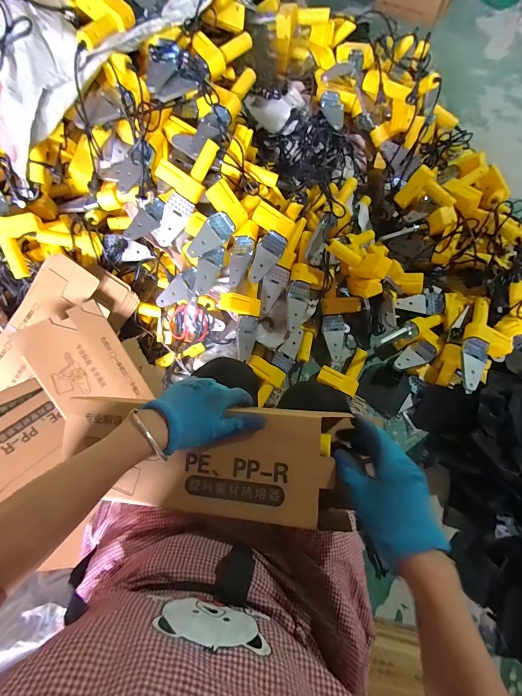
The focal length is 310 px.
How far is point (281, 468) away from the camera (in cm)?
37.0

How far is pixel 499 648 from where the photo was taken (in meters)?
0.682

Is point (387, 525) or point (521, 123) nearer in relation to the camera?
point (387, 525)

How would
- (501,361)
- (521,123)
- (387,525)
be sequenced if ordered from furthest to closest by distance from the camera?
(521,123), (501,361), (387,525)

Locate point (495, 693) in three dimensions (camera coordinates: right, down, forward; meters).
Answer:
(0.188, 0.277, 0.248)

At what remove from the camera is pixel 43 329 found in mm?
734

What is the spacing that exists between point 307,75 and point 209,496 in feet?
4.173

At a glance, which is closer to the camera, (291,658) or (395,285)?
(291,658)

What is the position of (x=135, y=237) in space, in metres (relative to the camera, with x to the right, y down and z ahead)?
(-0.340, -0.299, 0.839)

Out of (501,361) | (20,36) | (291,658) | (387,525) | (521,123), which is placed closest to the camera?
(291,658)

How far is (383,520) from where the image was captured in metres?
0.309

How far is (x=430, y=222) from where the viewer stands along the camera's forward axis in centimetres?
91.1

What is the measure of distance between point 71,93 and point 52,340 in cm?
56.2

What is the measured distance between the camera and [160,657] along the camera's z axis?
214 mm

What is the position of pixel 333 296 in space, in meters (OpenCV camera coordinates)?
(0.212, -0.150, 0.904)

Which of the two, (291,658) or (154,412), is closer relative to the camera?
(291,658)

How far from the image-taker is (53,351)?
735 millimetres

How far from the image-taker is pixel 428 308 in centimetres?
94.4

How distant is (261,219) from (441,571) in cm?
78.3

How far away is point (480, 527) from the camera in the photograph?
773 mm

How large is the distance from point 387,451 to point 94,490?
31.4 cm

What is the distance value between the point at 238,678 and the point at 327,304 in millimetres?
796

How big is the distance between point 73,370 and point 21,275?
0.314 metres
